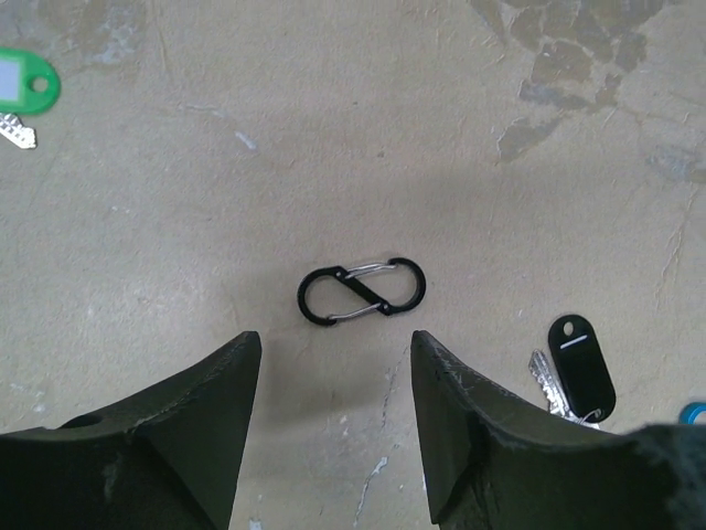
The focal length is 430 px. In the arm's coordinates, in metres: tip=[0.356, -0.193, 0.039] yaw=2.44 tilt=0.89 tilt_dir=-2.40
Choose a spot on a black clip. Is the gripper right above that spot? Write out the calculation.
Black clip: at (346, 276)
Spot straight below the gripper: (328, 333)
Offset right in the image ≈ 0.007 m
Offset up in the image ≈ 0.023 m
Image right, in the arm's axes = (cos(yaw), sin(yaw)) = (cos(2.44), sin(2.44)) = (-0.764, 0.645)
Image up, in the arm's axes = (-sin(yaw), cos(yaw)) = (-0.645, -0.764)
Move = offset right × image right + offset up × image up = 0.007 × (-0.764, 0.645) + 0.023 × (-0.645, -0.764) = (-0.020, -0.013) m
Target = tip + move = (0.356, -0.193) + (-0.020, -0.013) = (0.336, -0.206) m
Length of the move = √((-0.020)² + (-0.013)²) = 0.024 m
Lined up (within 0.02 m)? 0.024 ≥ 0.02, so no
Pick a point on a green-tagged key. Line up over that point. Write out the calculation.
Green-tagged key: at (30, 85)
Spot straight below the gripper: (328, 333)
Offset right in the image ≈ -0.108 m
Offset up in the image ≈ 0.089 m
Image right, in the arm's axes = (cos(yaw), sin(yaw)) = (cos(2.44), sin(2.44)) = (-0.764, 0.645)
Image up, in the arm's axes = (-sin(yaw), cos(yaw)) = (-0.645, -0.764)
Move = offset right × image right + offset up × image up = -0.108 × (-0.764, 0.645) + 0.089 × (-0.645, -0.764) = (0.025, -0.138) m
Target = tip + move = (0.356, -0.193) + (0.025, -0.138) = (0.381, -0.331) m
Length of the move = √(0.025² + (-0.138)²) = 0.140 m
Already lined up (within 0.02 m)? 0.140 ≥ 0.02, so no
